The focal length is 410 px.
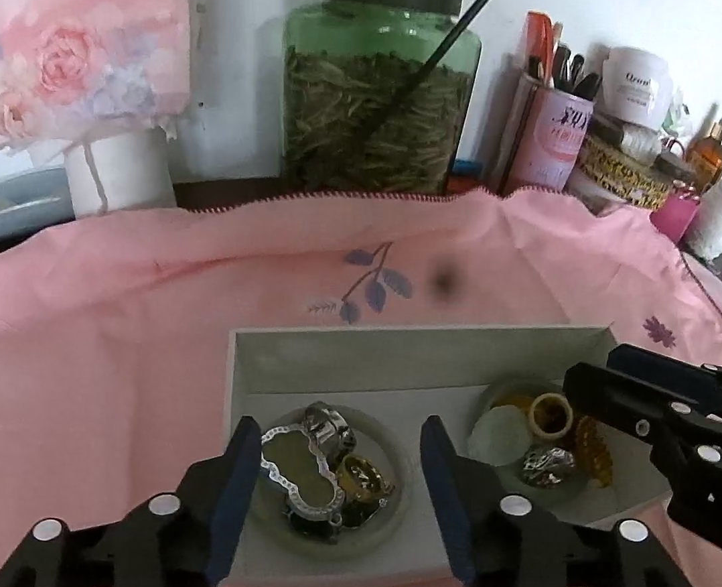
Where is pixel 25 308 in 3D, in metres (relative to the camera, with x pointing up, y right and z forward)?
(-0.005, -0.199, 0.185)

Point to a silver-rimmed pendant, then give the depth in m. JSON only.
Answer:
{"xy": [297, 470], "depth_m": 0.144}

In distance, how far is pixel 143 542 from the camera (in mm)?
57

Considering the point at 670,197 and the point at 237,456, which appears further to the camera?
the point at 670,197

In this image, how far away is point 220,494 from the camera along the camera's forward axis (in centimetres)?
7.4

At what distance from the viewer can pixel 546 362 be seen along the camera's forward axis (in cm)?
19.4

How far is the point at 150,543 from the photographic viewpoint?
0.186 ft

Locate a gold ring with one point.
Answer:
(363,477)

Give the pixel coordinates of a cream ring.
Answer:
(550, 414)

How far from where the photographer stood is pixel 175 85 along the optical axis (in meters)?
0.167

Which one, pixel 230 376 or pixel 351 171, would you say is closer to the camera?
pixel 230 376

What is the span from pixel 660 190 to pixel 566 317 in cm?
16.5

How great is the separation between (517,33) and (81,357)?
381mm

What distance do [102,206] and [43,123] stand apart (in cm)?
7.0

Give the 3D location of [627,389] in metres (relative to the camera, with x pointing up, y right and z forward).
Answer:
(-0.031, 0.091, 0.117)

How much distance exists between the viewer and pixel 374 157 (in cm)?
23.8

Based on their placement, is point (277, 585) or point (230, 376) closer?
point (277, 585)

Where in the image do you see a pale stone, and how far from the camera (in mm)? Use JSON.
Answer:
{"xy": [497, 441], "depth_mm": 163}

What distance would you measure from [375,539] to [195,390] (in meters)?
0.104

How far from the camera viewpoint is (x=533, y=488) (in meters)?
0.155

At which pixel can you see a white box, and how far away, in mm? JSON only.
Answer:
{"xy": [408, 346], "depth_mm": 171}

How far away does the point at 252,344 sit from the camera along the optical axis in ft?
0.511

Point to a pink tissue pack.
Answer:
[86,1]
